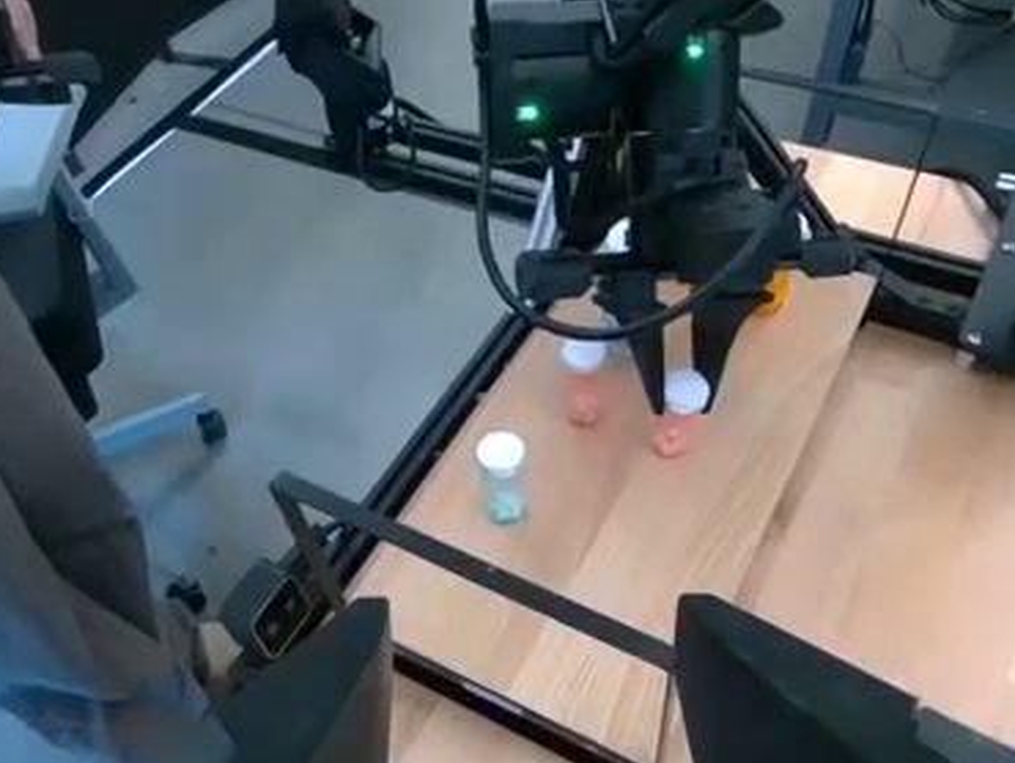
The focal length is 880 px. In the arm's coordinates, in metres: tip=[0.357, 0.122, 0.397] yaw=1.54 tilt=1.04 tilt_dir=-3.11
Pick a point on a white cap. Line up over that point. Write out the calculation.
White cap: at (500, 448)
Going straight down, the gripper lands: below the picture
Error right in the picture ≈ -0.023 m
Error up in the picture ≈ 0.275 m
Picture right, in the arm's axes = (cos(yaw), sin(yaw)) = (cos(1.54), sin(1.54)) = (0.031, 1.000)
Picture up, in the arm's axes = (-sin(yaw), cos(yaw)) = (-1.000, 0.031)
Move = error right × picture right + error up × picture up = -0.023 × (0.031, 1.000) + 0.275 × (-1.000, 0.031) = (-0.276, -0.014) m
New position = tip + move = (0.357, 0.122) + (-0.276, -0.014) = (0.081, 0.108) m
Distance to move = √((-0.276)² + (-0.014)²) = 0.276 m
Already lined up (within 0.02 m)? 0.276 ≥ 0.02, so no
